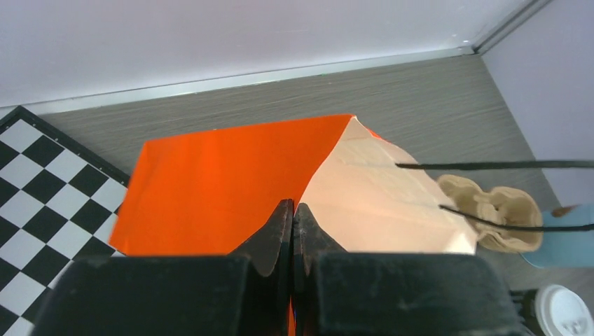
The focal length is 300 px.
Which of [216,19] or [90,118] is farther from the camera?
[90,118]

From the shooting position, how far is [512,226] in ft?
1.755

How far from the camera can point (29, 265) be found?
36.1 centimetres

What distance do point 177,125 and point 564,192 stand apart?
815 mm

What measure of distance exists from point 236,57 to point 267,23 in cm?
8.2

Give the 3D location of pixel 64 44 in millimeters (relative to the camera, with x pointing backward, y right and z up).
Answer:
(-370, -288, 155)

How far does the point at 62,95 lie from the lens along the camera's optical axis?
0.445 meters

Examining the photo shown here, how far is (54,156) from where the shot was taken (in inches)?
15.95

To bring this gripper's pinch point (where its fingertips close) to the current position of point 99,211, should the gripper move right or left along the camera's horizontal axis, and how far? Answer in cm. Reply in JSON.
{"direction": "left", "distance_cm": 26.0}

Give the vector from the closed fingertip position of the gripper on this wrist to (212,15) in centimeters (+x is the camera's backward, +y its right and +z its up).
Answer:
(-25.7, -11.1, 22.7)

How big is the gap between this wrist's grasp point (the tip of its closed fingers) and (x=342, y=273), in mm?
117

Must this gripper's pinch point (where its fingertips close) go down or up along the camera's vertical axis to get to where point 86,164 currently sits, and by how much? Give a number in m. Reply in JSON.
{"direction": "up", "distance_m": 0.026}

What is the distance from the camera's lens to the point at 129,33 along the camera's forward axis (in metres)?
0.388

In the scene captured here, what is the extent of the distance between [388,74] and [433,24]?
0.424ft

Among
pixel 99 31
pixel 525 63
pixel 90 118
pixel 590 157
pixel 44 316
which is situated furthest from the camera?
pixel 525 63

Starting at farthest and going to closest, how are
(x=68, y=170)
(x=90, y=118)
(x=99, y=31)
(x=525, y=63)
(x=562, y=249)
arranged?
(x=525, y=63) > (x=562, y=249) > (x=90, y=118) > (x=68, y=170) > (x=99, y=31)

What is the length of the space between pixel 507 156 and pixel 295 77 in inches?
19.72

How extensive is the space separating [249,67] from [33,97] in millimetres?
324

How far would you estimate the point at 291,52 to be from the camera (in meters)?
0.544

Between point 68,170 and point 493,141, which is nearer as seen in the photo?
point 68,170

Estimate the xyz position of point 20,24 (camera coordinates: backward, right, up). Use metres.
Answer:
(-0.329, -0.303, 0.160)

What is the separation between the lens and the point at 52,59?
384mm

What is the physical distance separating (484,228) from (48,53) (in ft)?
2.211

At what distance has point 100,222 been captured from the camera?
396 mm

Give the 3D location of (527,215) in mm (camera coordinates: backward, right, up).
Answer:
(-524, 405, -81)

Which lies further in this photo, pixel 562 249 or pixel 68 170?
pixel 562 249

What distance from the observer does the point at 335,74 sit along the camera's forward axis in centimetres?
60.8
